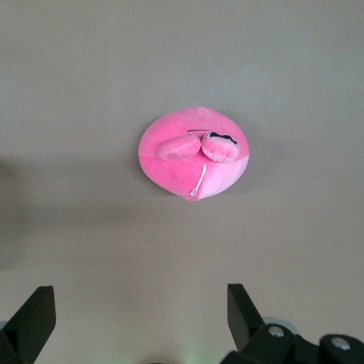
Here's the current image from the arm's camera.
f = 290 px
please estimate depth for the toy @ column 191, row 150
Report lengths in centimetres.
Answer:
about 40.7 centimetres
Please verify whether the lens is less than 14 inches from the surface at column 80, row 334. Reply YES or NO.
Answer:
NO
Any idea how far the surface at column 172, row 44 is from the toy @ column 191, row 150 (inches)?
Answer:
about 9.9 inches
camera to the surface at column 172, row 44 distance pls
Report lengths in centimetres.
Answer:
about 54.2 centimetres
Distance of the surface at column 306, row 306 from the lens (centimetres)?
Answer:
about 67.0 centimetres
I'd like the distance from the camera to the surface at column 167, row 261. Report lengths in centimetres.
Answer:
about 63.3 centimetres
